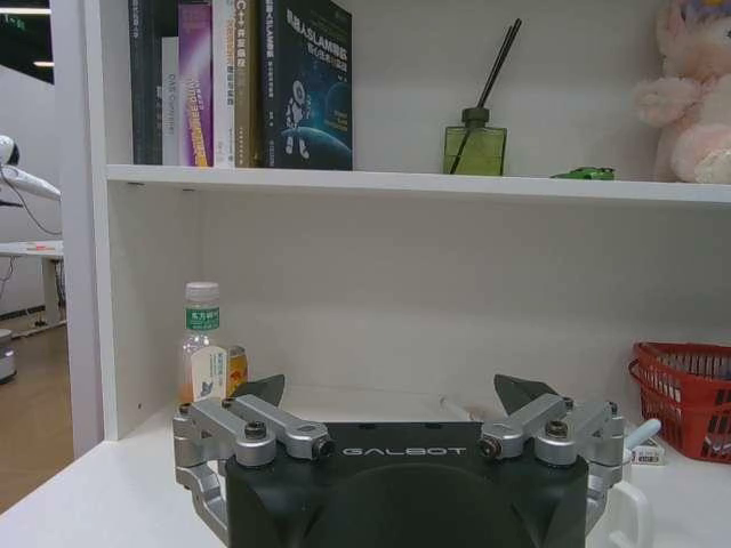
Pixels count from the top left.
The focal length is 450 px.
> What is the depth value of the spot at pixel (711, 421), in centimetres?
Estimated at 56.7 cm.
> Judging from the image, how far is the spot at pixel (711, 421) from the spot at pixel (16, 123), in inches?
Estimated: 204.5 in.
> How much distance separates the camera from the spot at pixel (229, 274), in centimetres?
That's 77.5 cm.
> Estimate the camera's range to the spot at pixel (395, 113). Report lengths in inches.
Roughly 28.0 in from the viewpoint.
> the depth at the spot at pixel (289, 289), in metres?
Roughly 0.768 m.
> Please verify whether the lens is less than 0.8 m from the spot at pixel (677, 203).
yes
